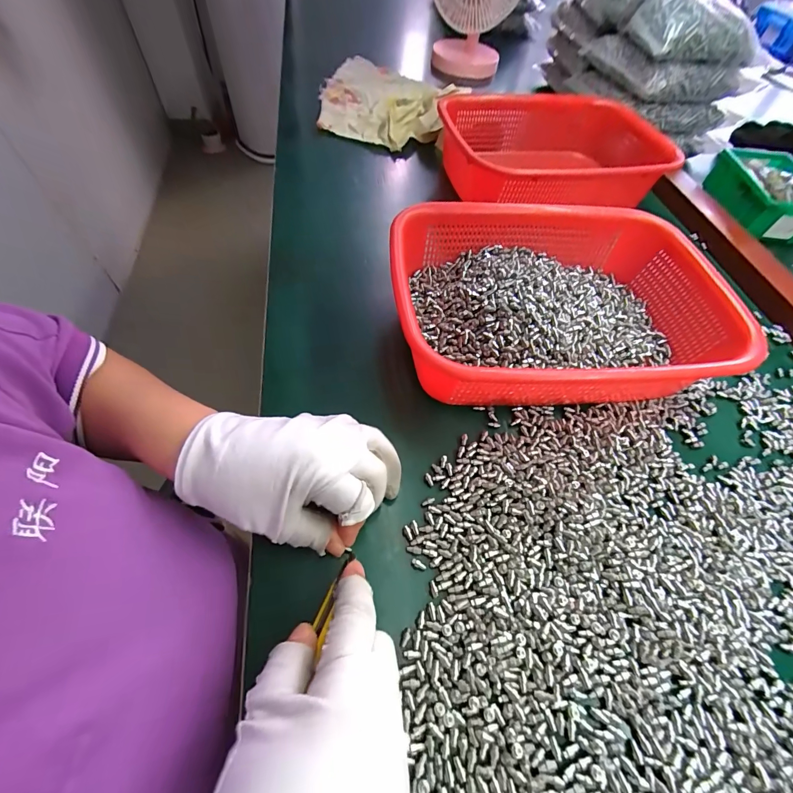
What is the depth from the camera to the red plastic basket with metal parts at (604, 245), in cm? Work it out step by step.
Edge pixels: (398, 315), (752, 315)
True span across the view ≈ 32.5 cm
Span in pixels = 752 - 398 = 354 px
Focal length ≈ 370 px
Depth = focal length * true span / span in pixels = 370 * 32.5 / 354 = 34.0 cm
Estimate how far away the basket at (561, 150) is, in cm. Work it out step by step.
Edge pixels: (442, 146), (683, 155)
True span across the view ≈ 33.6 cm
Span in pixels = sqrt((683 - 442)^2 + (155 - 146)^2) = 241 px
Depth = focal length * true span / span in pixels = 370 * 33.6 / 241 = 51.6 cm
